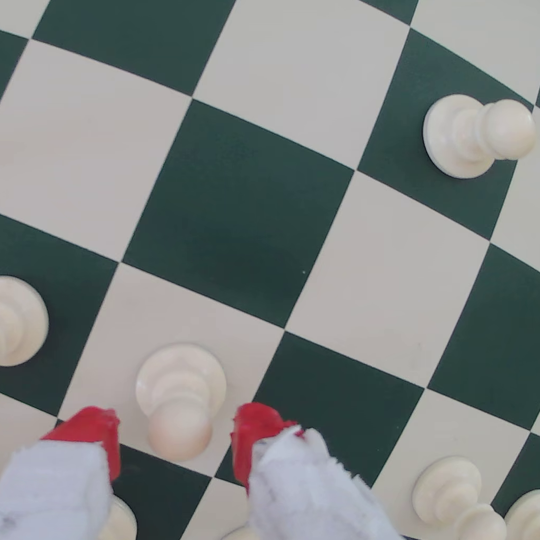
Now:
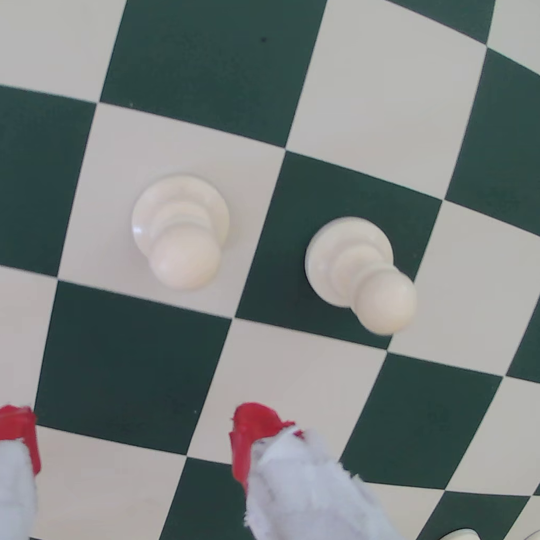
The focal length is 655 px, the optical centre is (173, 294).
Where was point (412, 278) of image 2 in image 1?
[513, 171]
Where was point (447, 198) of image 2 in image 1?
[539, 104]
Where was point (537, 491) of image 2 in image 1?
out of view
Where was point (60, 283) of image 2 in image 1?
[192, 102]
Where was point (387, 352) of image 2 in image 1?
[490, 244]
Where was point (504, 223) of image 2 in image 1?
out of view
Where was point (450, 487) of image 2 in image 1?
[535, 429]
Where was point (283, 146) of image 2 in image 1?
[408, 22]
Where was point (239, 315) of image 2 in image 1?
[360, 168]
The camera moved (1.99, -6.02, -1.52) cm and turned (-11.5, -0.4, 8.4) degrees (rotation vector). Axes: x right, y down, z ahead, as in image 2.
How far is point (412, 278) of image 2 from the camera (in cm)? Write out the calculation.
Match in image 1: (513, 171)
Lens distortion: too large to triangulate
Estimated depth: about 13.2 cm
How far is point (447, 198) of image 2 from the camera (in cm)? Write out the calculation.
Match in image 1: (539, 104)
Lens distortion: too large to triangulate
Estimated depth: about 12.6 cm
